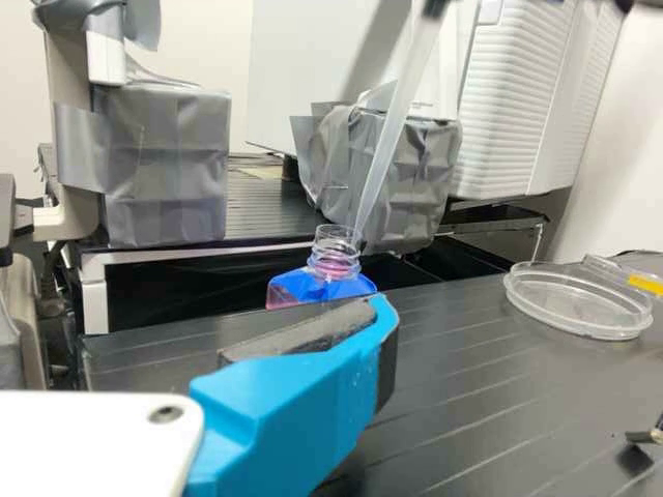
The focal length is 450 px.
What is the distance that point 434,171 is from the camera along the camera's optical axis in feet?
1.410

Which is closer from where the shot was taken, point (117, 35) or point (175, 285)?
point (117, 35)

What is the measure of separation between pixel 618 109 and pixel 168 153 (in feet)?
2.045

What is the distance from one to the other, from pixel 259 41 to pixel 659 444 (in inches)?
24.95

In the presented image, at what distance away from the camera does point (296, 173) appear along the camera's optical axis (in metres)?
0.672

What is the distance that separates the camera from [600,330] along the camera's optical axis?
0.285 meters

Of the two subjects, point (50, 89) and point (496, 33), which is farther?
point (496, 33)

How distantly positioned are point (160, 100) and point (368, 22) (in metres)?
0.281

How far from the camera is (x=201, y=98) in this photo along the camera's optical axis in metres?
0.327

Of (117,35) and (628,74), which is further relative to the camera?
(628,74)

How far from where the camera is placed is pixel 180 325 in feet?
0.805

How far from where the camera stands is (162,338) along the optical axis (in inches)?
9.07

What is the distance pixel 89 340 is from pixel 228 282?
1.552 ft

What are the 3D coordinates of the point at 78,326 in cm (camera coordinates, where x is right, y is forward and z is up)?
(-19.5, 35.2, -6.0)

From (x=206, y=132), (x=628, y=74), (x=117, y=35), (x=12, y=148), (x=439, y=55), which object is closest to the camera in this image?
(x=117, y=35)

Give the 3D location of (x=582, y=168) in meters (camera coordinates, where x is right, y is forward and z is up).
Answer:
(0.379, 0.691, 0.122)

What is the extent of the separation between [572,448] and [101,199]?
318mm

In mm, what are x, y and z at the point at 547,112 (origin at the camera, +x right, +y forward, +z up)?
(241, 509, 153)

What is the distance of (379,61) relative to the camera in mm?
490

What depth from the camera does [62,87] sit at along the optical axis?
0.958ft

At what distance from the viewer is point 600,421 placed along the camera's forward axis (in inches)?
8.18

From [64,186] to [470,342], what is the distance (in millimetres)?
285

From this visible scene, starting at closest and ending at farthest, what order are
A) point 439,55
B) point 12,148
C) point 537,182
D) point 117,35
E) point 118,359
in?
point 118,359 < point 117,35 < point 439,55 < point 537,182 < point 12,148
